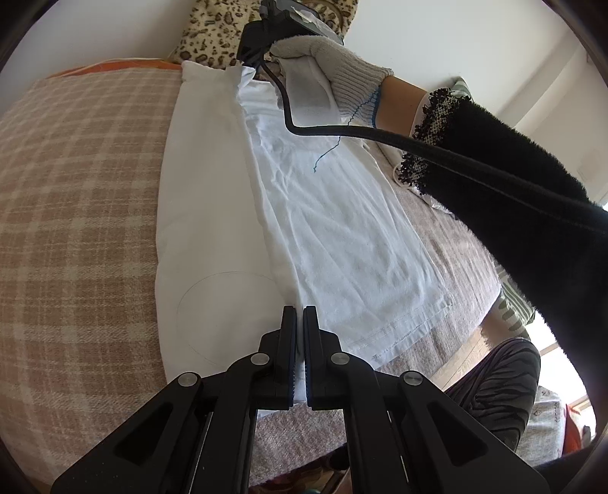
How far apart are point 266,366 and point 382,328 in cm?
14.2

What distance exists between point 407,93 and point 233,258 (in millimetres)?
177

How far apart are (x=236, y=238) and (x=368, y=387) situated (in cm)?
12.7

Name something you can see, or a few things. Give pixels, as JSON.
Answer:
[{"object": "plaid blanket", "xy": [76, 209]}]

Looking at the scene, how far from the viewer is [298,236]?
0.642 feet

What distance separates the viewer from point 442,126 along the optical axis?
0.116 m

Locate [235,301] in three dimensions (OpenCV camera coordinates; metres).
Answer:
(-0.038, 0.029, 0.131)

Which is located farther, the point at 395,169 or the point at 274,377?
the point at 395,169

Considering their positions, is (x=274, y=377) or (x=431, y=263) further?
(x=431, y=263)

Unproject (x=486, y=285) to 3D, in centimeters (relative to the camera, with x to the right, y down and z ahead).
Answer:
(43.6, 8.1, 41.4)

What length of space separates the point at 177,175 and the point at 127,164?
5.6cm

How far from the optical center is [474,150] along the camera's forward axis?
10.3 cm

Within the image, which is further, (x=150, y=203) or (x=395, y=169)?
(x=395, y=169)

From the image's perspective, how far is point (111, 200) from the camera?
133 millimetres

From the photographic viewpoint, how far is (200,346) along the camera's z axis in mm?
108

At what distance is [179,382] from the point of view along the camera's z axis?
0.060 m

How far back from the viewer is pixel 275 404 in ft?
0.206

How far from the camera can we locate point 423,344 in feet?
0.684
